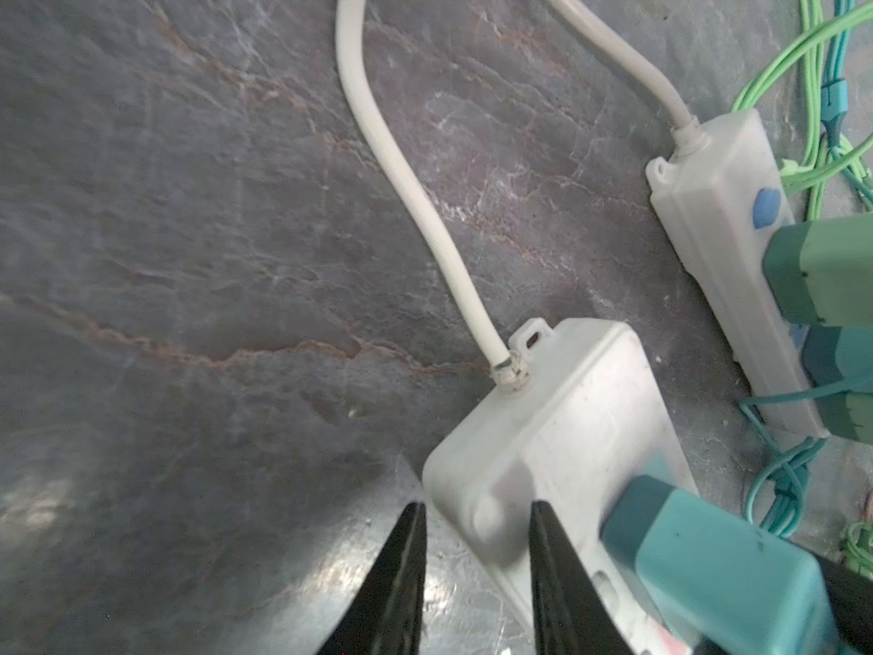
Query: Which way should I push the strip near (566, 408) to get it farther from the teal plug near (724, 566): left or right, from the camera's view?
Result: left
Query: If this picture were projected onto a translucent screen, which side would the teal plug near (724, 566) be on for someone watching from behind it: right or left?
Result: left
